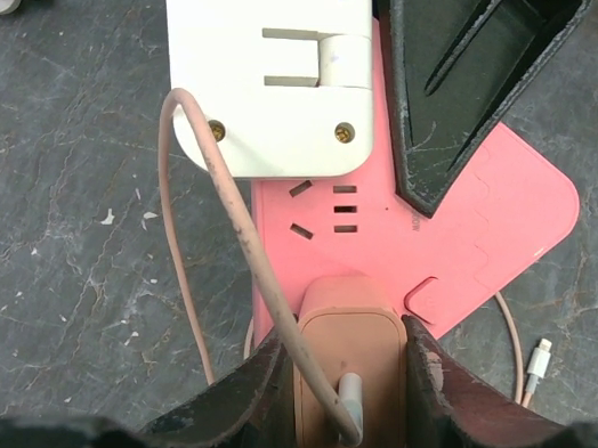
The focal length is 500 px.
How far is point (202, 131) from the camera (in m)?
0.112
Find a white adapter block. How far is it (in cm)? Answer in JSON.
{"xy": [268, 48], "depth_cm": 12.6}
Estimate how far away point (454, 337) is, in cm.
26.8
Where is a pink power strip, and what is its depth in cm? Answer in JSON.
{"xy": [339, 229], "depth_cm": 15.2}
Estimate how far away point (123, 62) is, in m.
0.335
